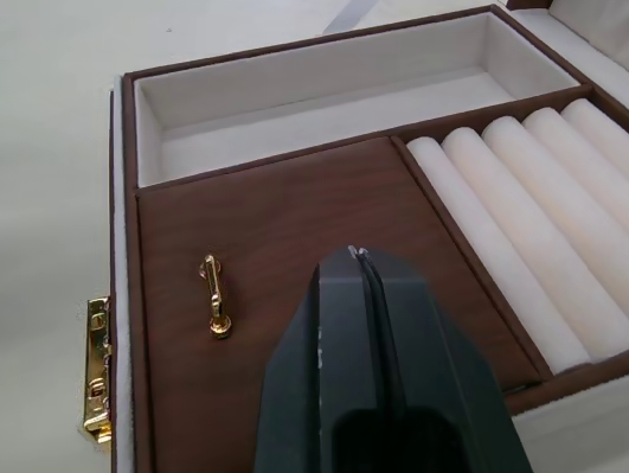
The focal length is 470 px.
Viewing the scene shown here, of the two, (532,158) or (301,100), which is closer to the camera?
(532,158)

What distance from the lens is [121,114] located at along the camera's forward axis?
0.157m

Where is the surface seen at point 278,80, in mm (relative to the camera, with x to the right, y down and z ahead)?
(-14, -61, 177)

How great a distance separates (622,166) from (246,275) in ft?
0.365

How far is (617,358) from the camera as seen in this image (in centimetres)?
9.5

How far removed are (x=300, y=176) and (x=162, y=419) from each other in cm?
7.0

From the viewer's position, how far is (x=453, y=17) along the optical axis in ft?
0.601

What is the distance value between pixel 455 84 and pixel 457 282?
0.387 feet

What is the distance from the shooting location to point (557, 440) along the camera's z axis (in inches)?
3.49

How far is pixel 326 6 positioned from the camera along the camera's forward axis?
32.0 centimetres

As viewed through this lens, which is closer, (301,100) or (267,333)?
(267,333)

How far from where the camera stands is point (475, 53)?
0.636 feet

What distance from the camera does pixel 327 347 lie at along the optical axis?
63mm

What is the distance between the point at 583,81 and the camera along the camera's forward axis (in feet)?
0.497

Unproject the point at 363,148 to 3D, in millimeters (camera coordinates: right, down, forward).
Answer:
(14, -26, 137)

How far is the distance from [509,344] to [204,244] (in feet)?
0.245

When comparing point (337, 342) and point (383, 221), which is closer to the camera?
point (337, 342)
